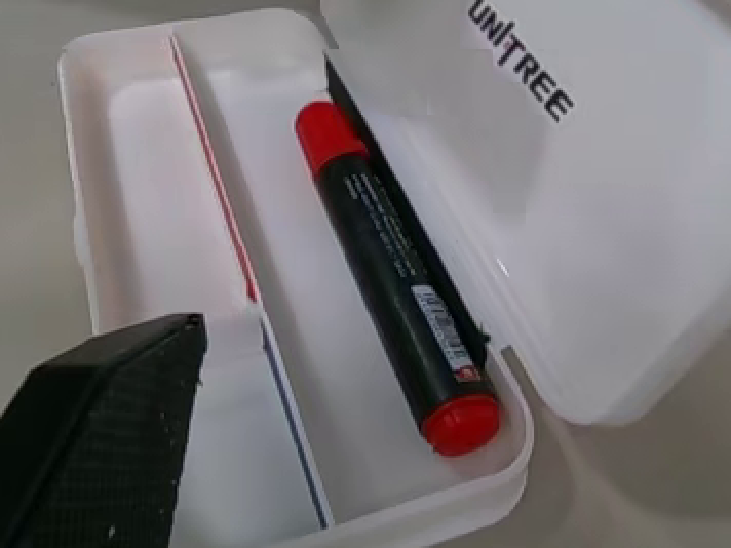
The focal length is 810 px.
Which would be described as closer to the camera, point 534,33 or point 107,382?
point 107,382

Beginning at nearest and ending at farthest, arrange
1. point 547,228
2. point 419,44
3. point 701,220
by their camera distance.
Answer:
1. point 701,220
2. point 547,228
3. point 419,44

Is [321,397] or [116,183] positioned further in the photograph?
[116,183]

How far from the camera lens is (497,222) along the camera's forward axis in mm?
199

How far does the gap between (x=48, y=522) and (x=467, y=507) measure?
112 mm

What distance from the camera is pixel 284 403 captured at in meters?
0.182

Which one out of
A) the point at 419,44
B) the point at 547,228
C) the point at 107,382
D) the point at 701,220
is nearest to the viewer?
the point at 107,382

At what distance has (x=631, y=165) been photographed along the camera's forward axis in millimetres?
163

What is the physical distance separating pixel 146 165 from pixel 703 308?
0.551 feet

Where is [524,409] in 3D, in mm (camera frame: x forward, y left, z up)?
(168, -33, -28)

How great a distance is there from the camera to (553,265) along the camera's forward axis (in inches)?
7.11

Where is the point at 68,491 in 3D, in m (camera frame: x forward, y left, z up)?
(0.065, 0.023, -0.017)

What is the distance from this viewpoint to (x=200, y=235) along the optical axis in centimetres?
22.6

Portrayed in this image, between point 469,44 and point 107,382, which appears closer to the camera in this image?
point 107,382

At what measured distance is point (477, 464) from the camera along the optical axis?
6.88 inches

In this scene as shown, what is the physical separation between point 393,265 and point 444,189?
1.27 inches

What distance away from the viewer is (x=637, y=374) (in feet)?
0.508

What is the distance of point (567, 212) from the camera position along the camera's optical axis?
178mm

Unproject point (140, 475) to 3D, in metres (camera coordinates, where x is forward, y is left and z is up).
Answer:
(0.080, 0.022, -0.020)

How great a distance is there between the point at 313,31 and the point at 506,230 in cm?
12.0

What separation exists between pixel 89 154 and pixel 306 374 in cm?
10.4

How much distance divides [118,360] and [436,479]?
0.355 feet

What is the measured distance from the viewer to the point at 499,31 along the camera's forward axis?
0.205 m
